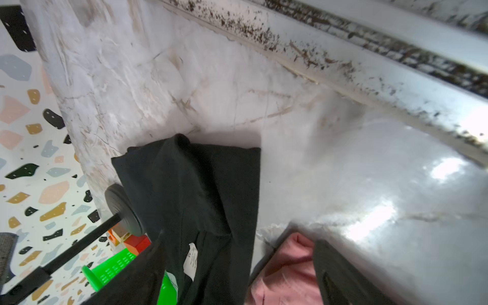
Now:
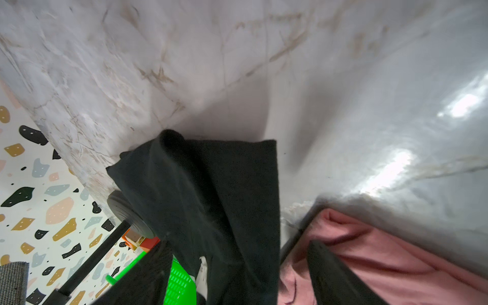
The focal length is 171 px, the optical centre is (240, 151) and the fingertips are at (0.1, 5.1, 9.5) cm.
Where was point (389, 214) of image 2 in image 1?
[341, 245]
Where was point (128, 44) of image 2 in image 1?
[168, 77]
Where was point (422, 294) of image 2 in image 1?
out of view
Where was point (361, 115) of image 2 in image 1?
[323, 168]
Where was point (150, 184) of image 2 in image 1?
[150, 178]
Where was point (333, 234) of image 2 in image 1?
[298, 254]
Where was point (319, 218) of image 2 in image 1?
[289, 239]
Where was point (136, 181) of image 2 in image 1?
[138, 174]
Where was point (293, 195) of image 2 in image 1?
[272, 216]
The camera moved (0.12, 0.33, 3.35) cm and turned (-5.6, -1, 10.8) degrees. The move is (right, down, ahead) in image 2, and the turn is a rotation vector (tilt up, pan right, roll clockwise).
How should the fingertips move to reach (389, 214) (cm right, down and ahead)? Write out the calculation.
Match in image 1: (341, 245)
Lens distortion: small
With the camera's turn undone = (341, 245) rotated by (5.6, 1, -10.8) degrees = (355, 205)
Disparity in x = 355 - 389 = -34 px
Pixels from centre = 355 - 240 = 115 px
Depth = (focal length × move right - pixels from centre × move ahead) / disparity = (171 × 0.12 - 115 × 3.35) / (-34) = (20.52 - 385.25) / (-34) = -364.73 / (-34) = 10.7 cm
Right of the camera ≈ 9.3 cm
Down from the camera ≈ 3.7 cm
From the fingertips = (right, down, depth) - fingertips = (9.3, 3.7, 10.7) - (0.1, 5.1, 9.5) = (9.2, -1.4, 1.2) cm
Would the fingertips close on that exact spot? no
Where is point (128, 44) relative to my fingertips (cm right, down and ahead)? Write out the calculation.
Match in image 1: (168, 77)
Lens distortion: small
With the camera's turn undone = (168, 77) rotated by (5.6, 1, -10.8) degrees = (154, 72)
Disparity in y = 72 - 44 = 28 px
Pixels from centre = 72 - 151 = -79 px
Depth = (focal length × move down - pixels from centre × move ahead) / disparity = (171 × 0.33 - (-79) × 3.35) / 28 = (56.43 - (-264.65)) / 28 = 321.08 / 28 = 11.5 cm
Right of the camera ≈ -7.5 cm
Down from the camera ≈ -6.7 cm
From the fingertips = (right, down, depth) - fingertips = (-7.5, -6.7, 11.5) - (0.1, 5.1, 9.5) = (-7.6, -11.8, 2.0) cm
Would the fingertips close on that exact spot? no
